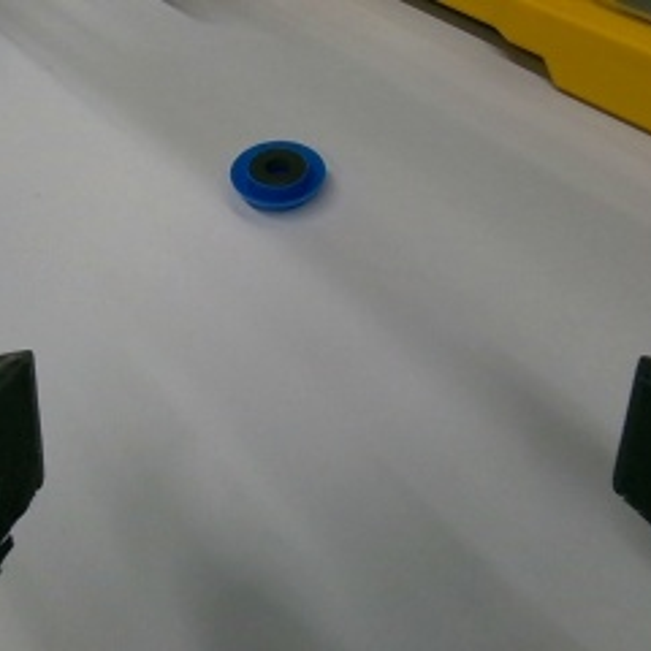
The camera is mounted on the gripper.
Input: Is the blue disc more than 0.04 m wide, edge to edge?
Output: No
Input: Report the depth value at the blue disc. Measure in m.
Output: 0.183 m
